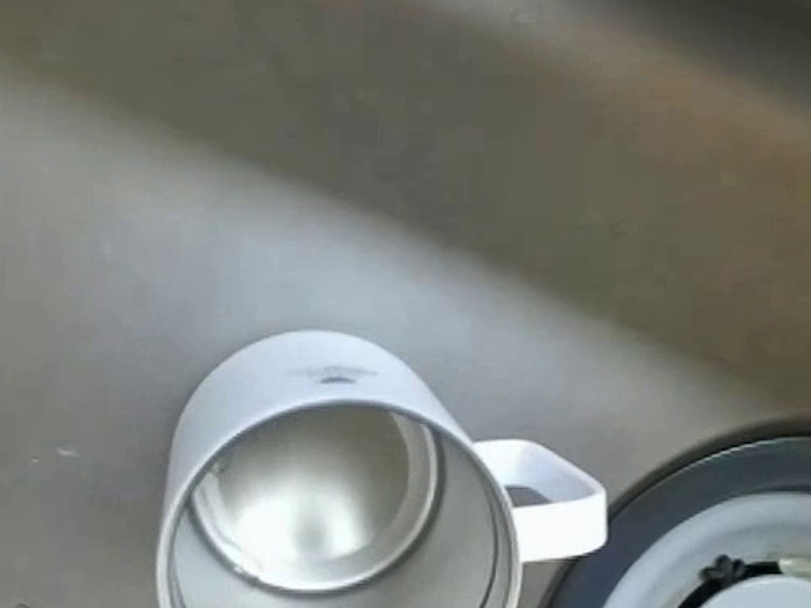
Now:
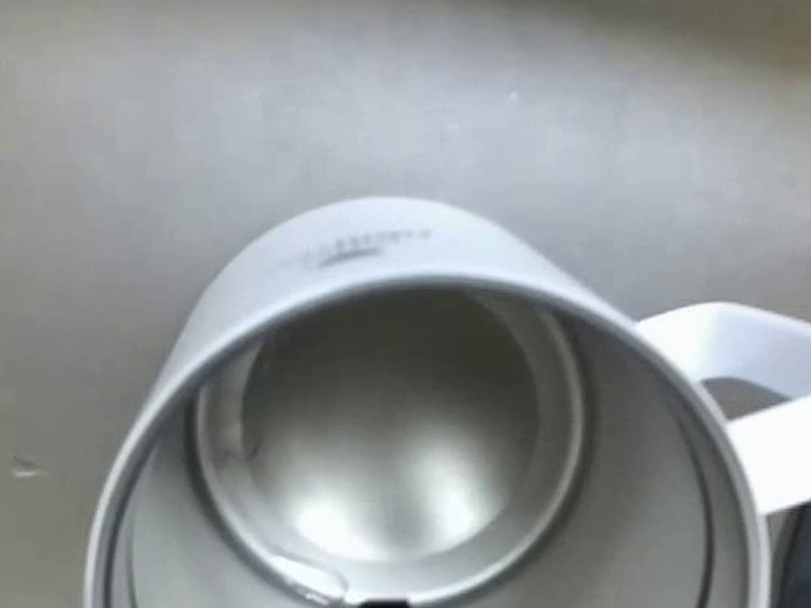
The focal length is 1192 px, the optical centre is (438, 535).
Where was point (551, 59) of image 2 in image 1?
[459, 276]
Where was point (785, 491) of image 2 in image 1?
[536, 552]
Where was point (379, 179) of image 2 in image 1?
[340, 321]
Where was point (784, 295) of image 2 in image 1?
[571, 445]
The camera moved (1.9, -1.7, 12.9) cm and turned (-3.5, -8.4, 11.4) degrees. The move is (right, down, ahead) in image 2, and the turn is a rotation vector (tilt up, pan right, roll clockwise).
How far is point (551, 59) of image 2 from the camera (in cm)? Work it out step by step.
In image 1: (459, 276)
Lens distortion: small
Without the rotation = (459, 276) rotated by (3.5, 8.4, -11.4) degrees = (575, 179)
Disparity in y = 179 - 59 = 120 px
Pixels from centre = 179 - 535 = -356 px
Depth = (focal length * move down - pixels from centre * move ahead) / disparity = (1192 * (-1.7) - (-356) * 12.9) / 120 = (-2026.4 - (-4592.4)) / 120 = 2566 / 120 = 21.4 cm
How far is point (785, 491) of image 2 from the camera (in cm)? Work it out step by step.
In image 1: (536, 552)
Lens distortion: small
Without the rotation = (536, 552) rotated by (3.5, 8.4, -11.4) degrees = (709, 441)
Disparity in x = 709 - 785 = -76 px
Pixels from centre = 709 - 438 = 271 px
Depth = (focal length * move right - pixels from centre * move ahead) / disparity = (1192 * 1.9 - 271 * 12.9) / (-76) = (2264.8 - 3495.9) / (-76) = -1231.1 / (-76) = 16.2 cm
